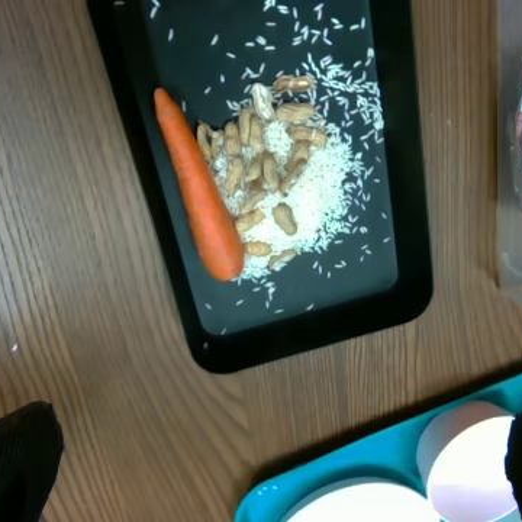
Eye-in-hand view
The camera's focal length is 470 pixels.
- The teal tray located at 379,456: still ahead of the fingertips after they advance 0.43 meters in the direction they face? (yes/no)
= no
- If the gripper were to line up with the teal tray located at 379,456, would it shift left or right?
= right
